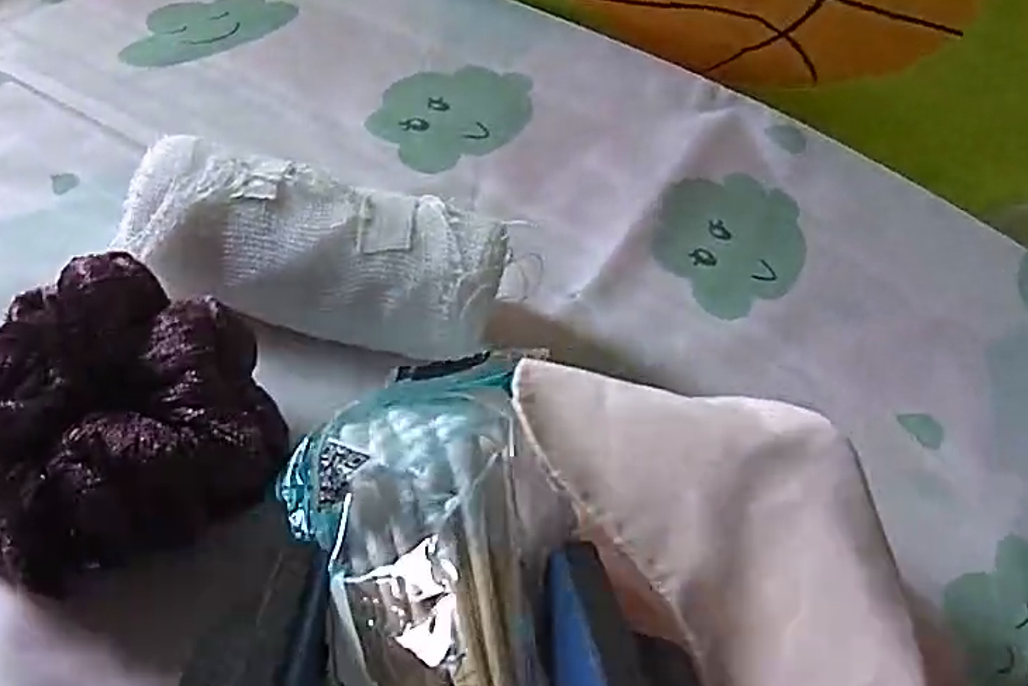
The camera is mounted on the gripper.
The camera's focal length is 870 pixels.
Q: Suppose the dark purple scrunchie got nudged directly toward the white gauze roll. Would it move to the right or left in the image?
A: Right.
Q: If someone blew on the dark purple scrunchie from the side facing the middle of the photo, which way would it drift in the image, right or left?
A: Left.
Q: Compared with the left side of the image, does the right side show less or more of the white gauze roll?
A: Less.
